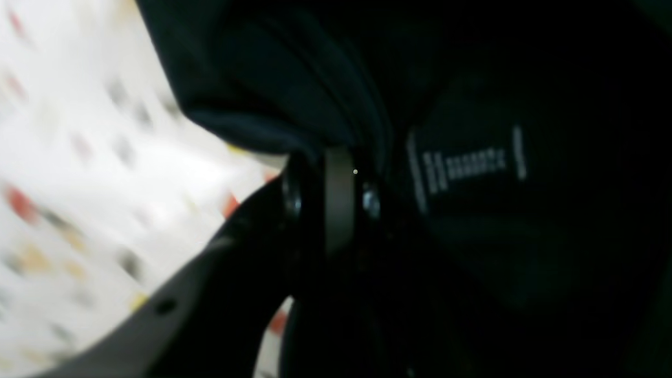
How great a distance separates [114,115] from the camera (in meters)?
0.12

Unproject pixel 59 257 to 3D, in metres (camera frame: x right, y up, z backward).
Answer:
(-0.105, -0.026, -0.130)

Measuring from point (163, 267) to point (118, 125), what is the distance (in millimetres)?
53

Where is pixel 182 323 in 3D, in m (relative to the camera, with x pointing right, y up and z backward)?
(-0.025, -0.021, -0.055)

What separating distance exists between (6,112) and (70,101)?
2.6cm

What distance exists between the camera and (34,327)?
140 mm

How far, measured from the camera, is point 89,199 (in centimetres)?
12.3

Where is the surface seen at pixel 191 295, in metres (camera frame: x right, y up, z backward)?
(-0.026, -0.019, -0.062)

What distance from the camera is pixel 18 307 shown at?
0.14 m

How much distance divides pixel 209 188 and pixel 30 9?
7.9 cm

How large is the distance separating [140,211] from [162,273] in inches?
0.96

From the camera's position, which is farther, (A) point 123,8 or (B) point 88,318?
(B) point 88,318

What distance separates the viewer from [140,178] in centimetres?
12.0

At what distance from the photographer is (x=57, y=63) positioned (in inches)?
4.39

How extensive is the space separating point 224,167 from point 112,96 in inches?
1.71

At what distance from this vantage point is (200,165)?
0.383 ft

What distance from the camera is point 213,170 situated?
0.384 feet

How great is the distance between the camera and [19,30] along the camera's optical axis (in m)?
0.11
